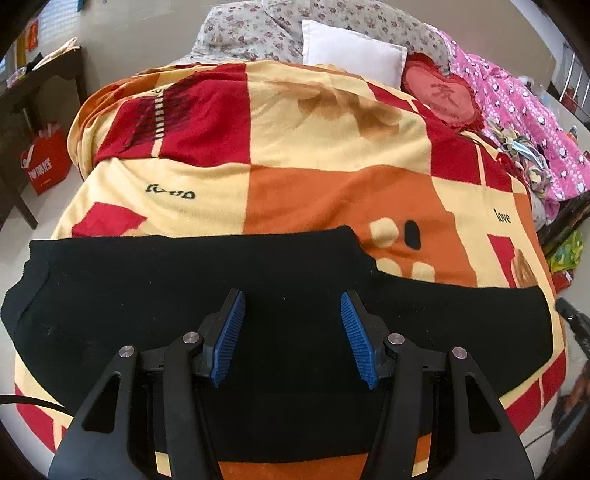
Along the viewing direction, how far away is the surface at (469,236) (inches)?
Estimated at 9.1 in.
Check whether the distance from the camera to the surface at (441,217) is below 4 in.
nope
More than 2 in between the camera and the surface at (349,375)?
yep
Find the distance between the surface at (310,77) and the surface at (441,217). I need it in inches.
Looks like 12.7 in.
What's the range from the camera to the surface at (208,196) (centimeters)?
Somewhere near 20.3 cm.
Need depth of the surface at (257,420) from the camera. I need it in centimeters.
8.8 cm, roughly.
